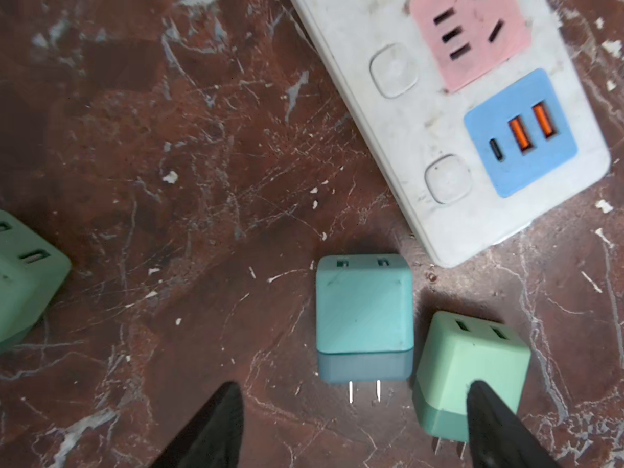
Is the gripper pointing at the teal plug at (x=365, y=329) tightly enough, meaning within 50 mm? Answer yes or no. yes
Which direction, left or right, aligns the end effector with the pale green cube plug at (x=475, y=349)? right
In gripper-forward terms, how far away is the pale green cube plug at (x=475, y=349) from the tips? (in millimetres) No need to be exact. 44
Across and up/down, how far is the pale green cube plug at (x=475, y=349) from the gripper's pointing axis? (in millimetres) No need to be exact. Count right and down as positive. 52, 30
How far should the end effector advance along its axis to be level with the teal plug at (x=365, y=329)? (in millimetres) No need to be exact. 45
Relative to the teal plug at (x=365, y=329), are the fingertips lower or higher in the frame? lower
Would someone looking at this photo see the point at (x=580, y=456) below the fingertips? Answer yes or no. yes
